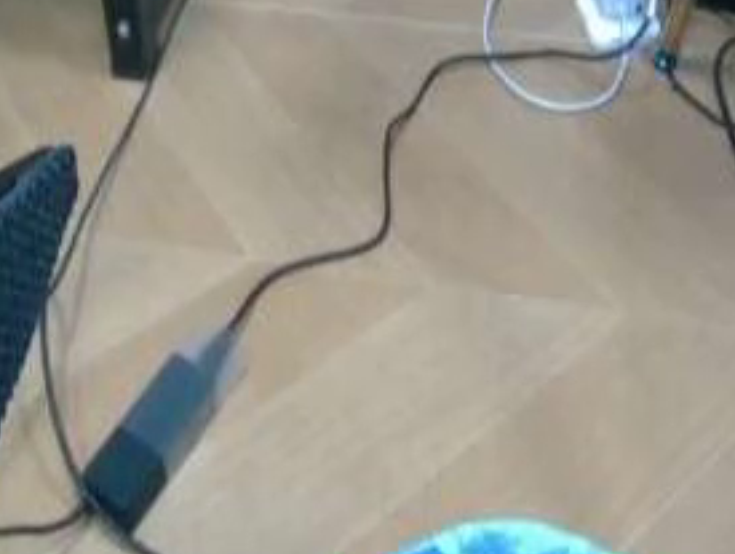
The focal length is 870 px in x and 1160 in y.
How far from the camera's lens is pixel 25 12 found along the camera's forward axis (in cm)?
122.9

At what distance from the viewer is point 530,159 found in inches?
41.10

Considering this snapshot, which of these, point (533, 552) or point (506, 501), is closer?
point (533, 552)

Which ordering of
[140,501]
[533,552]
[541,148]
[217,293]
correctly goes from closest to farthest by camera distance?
[533,552] → [140,501] → [217,293] → [541,148]

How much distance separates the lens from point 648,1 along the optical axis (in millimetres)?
1138

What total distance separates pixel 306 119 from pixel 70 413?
411 mm

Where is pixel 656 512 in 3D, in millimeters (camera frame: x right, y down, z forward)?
(253, 153, 778)

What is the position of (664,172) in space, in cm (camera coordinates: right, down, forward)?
(35.5, -9.3, 103.4)

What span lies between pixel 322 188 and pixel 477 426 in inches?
11.87

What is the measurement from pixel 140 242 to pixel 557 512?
1.606ft

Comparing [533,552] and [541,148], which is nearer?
[533,552]

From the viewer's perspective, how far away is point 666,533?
76.7 cm

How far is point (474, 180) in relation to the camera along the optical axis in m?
1.021

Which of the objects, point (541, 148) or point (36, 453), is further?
point (541, 148)

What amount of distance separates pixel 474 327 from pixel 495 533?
434 millimetres

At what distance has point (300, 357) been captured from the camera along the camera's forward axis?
0.867 metres

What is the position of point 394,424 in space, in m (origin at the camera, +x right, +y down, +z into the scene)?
(0.026, 0.102, 0.824)

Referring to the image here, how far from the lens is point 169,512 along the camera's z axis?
770mm

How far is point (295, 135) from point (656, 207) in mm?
431

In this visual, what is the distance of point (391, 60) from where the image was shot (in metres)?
1.160

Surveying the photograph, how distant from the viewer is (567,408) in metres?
0.838

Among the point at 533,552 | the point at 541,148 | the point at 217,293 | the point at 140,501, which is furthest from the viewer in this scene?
the point at 541,148

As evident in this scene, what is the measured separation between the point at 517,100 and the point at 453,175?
0.148 meters
